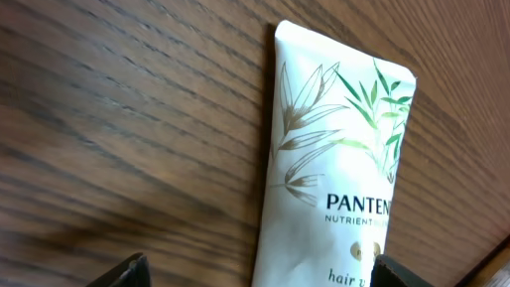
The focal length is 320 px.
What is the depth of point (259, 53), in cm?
13.3
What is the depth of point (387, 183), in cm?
13.6
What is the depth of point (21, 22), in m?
0.087
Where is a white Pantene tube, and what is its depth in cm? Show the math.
Location: (344, 91)
Endpoints: (266, 177), (392, 191)
Size in pixels = √((392 − 266)² + (191 − 177)²) = 127 px
Actual size ≈ 5.4 cm
Depth = focal length × actual size ÷ size in pixels = 320 × 5.4 ÷ 127 = 13.6 cm
